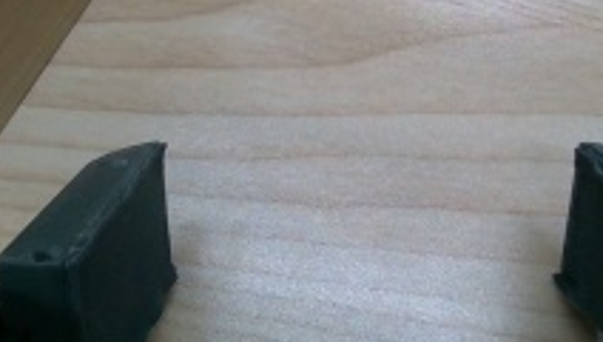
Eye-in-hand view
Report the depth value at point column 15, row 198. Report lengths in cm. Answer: around 11.3 cm
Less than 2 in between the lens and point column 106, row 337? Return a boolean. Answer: false
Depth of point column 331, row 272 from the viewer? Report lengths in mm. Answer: around 105 mm
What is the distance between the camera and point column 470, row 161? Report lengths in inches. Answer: around 4.5 in
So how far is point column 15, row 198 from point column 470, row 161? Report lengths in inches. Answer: around 3.3 in
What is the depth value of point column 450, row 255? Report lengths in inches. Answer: around 4.2 in
